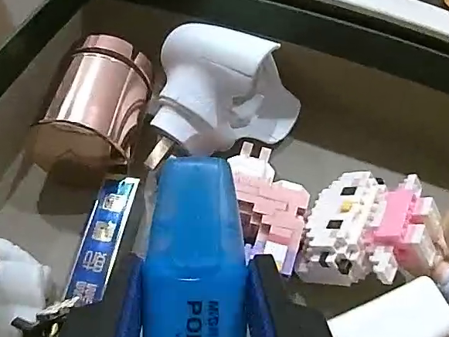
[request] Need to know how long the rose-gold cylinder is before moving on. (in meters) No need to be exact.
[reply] 0.06
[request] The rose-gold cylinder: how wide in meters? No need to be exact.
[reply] 0.04
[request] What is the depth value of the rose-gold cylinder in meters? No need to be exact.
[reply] 0.18
